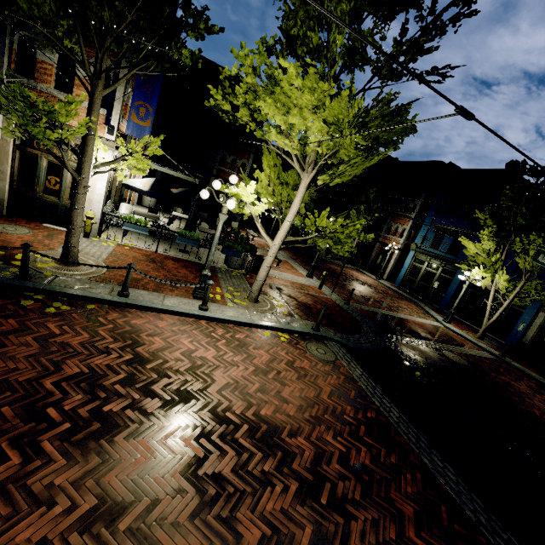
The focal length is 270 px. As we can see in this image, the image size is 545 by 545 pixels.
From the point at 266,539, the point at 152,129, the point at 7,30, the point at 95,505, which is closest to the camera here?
the point at 95,505

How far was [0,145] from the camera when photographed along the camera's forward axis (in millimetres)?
8547

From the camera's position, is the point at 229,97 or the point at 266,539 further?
the point at 229,97

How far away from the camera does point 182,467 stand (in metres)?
3.52

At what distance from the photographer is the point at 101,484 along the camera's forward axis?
9.98 ft

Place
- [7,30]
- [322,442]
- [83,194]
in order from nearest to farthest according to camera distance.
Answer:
[322,442], [83,194], [7,30]

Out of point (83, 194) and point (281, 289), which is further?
point (281, 289)

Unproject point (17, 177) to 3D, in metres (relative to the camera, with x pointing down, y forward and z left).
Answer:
(-3.18, 9.12, 8.54)

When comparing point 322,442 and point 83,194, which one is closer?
point 322,442

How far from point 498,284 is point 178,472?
17.8 m

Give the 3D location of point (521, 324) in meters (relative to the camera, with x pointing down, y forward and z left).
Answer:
(2.57, 13.36, -12.21)

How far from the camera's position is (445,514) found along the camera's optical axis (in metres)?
4.18

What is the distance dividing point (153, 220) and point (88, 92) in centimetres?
822

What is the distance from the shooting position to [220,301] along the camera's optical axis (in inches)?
339

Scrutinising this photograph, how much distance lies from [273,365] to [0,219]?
992 cm

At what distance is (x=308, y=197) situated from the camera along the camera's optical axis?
2355 cm

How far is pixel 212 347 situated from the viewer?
20.5 ft

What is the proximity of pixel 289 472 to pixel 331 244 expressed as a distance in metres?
6.30

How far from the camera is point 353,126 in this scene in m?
5.97

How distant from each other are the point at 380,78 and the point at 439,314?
17.6 m

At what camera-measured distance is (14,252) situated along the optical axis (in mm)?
7055

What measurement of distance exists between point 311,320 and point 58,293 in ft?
23.7

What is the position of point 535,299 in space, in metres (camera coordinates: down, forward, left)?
(1.43, 14.56, -14.04)
